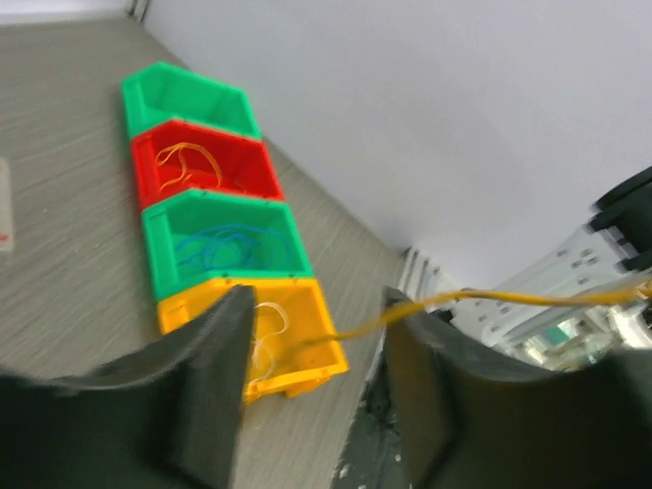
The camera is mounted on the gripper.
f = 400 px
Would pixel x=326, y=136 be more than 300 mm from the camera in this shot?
Yes
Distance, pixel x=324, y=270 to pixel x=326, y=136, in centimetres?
29.0 cm
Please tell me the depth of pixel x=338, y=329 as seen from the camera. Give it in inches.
I'd say 23.2 in.
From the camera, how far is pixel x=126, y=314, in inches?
I'd estimate 16.5 in.
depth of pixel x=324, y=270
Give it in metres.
Pixel x=324, y=270 sits about 0.647 m away.
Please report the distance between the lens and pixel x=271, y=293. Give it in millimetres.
Roughly 466 mm.
